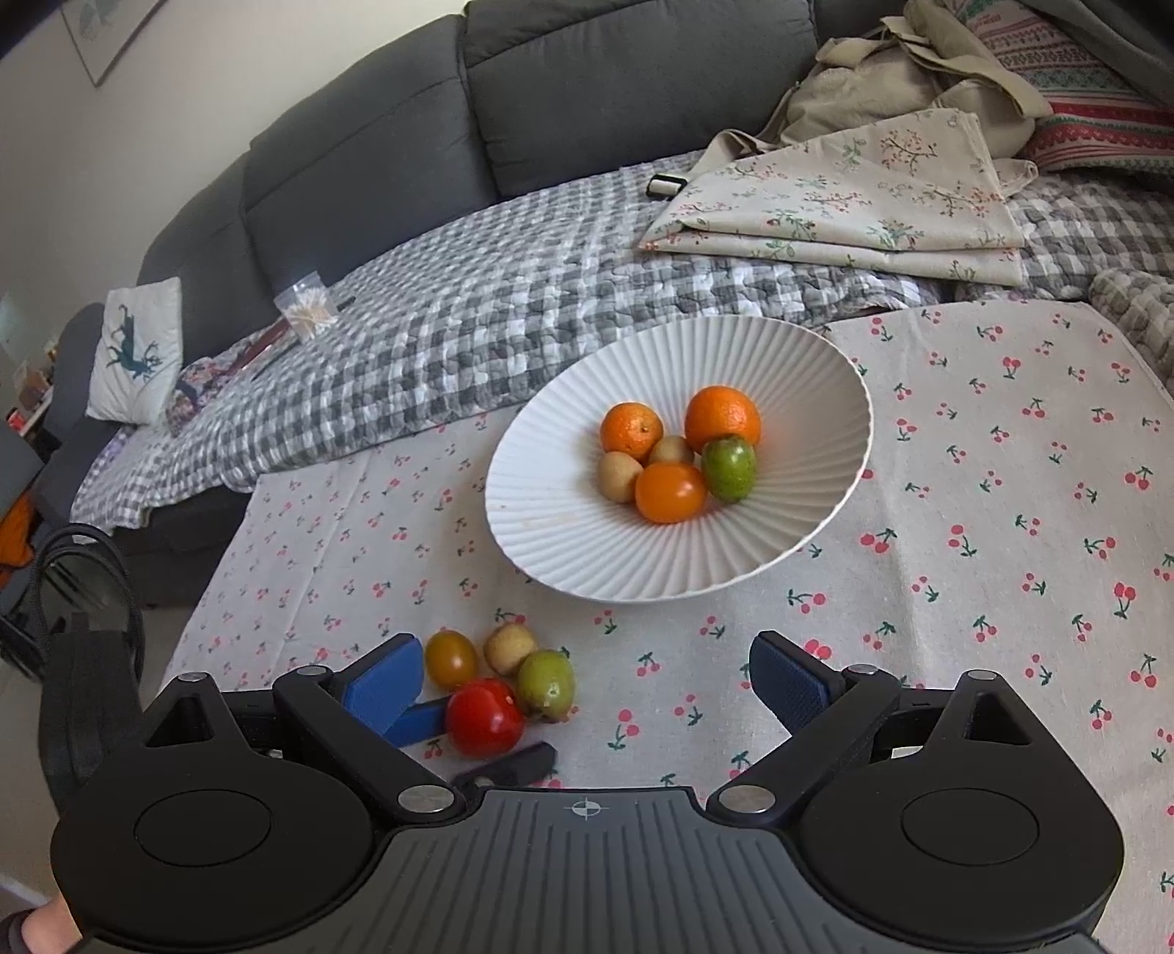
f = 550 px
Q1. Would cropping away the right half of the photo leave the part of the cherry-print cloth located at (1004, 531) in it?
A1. No.

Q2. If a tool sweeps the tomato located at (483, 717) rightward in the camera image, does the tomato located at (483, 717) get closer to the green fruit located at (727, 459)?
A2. Yes.

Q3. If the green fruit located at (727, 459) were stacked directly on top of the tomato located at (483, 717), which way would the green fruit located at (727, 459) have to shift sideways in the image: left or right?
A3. Left.

